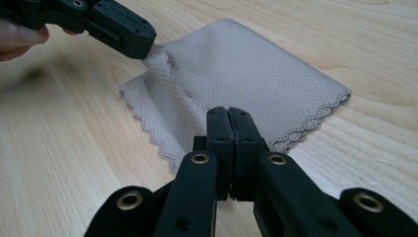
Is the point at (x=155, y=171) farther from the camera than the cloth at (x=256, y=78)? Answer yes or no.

no

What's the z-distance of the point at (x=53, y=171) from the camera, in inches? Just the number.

5.9

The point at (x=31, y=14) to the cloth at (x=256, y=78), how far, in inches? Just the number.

5.7

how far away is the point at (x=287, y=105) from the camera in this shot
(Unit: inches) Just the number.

5.5

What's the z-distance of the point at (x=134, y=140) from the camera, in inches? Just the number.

6.1

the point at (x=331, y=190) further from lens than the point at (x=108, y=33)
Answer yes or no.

no

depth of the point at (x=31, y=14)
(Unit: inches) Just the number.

4.6

